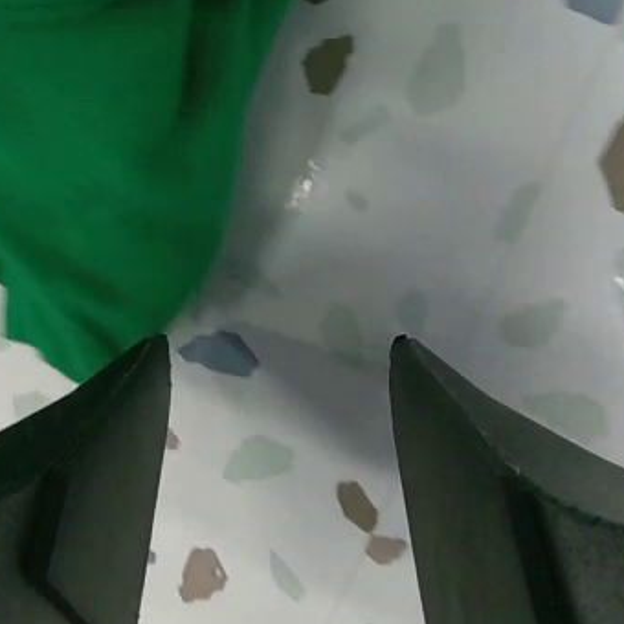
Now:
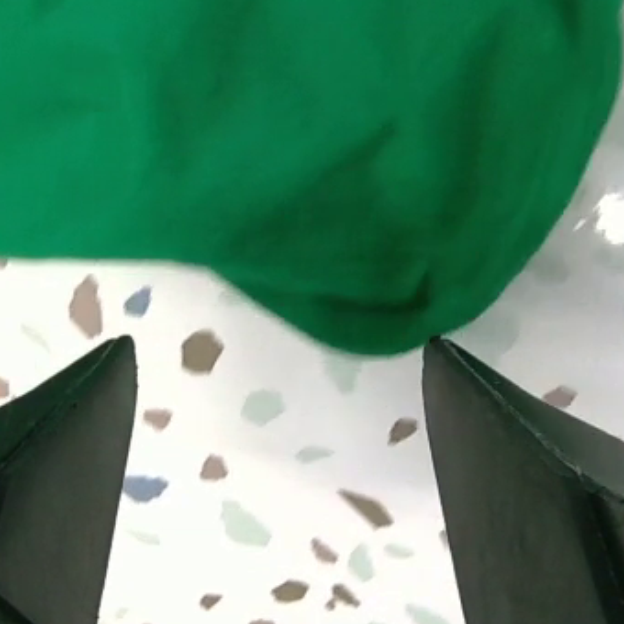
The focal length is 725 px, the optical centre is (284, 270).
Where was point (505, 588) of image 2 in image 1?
on the gripper
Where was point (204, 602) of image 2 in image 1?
out of view
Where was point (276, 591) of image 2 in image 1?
out of view
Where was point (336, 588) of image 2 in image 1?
out of view
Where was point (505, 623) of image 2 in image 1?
on the gripper
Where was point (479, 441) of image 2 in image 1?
on the gripper
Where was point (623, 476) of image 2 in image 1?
on the gripper
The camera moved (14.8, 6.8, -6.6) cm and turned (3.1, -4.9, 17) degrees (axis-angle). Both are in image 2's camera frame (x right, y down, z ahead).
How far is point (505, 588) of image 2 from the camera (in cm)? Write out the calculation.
Same point in image 1: it moves with the camera, so can't triangulate
Depth: about 9.6 cm
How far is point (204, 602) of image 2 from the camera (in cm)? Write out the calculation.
Same point in image 1: out of view, so can't triangulate
Depth: about 25.6 cm
